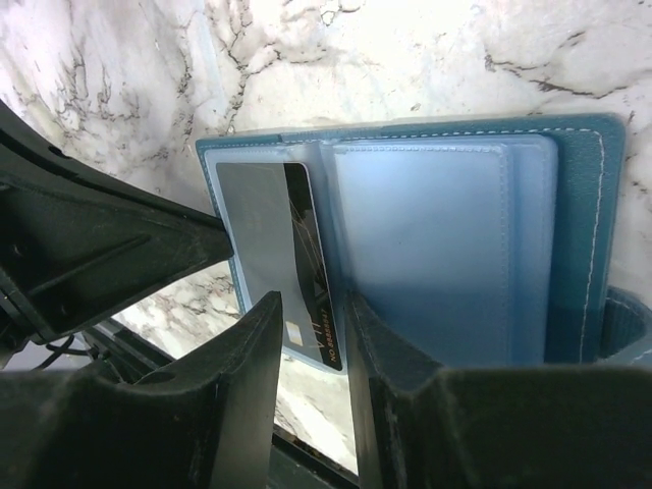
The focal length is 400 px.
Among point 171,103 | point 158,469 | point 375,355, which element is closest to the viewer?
point 158,469

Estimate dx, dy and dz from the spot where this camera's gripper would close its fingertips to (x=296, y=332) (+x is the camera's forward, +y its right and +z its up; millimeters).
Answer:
(25, -8, -18)

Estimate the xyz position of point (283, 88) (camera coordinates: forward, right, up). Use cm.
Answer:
(13.9, -1.6, 5.5)

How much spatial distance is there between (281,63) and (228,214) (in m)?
0.068

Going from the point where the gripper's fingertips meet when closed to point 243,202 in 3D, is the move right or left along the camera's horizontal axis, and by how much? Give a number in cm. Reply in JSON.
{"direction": "left", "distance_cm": 2.8}

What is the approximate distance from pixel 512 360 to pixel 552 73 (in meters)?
0.076

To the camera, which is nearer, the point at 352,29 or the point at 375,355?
the point at 375,355

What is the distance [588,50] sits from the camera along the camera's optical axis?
8.2cm

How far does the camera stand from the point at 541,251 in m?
0.097

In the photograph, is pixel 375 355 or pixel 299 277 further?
pixel 299 277

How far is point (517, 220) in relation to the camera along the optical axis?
0.097 meters

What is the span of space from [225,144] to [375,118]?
7.4cm

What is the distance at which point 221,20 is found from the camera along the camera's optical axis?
0.145 metres

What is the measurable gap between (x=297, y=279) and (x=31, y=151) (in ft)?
0.382

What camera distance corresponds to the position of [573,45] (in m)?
0.083

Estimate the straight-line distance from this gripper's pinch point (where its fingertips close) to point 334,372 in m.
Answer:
0.039

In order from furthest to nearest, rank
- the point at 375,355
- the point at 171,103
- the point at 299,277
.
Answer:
the point at 171,103 > the point at 299,277 > the point at 375,355

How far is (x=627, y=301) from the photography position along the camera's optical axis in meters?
0.095

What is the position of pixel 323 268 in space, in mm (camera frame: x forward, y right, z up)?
(145, -2, -8)

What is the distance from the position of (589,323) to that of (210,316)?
0.680ft

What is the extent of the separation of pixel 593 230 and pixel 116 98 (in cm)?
23.1

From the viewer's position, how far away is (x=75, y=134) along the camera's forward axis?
275 mm

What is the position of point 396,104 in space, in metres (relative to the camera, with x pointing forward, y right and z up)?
(0.114, 0.019, 0.041)

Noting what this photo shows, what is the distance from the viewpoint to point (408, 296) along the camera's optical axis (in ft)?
0.421

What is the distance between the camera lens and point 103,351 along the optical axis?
43.9cm

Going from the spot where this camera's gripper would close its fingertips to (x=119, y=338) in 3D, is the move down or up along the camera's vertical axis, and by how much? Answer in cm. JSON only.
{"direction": "down", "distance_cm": 8.0}

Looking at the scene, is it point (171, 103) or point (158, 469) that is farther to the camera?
point (171, 103)
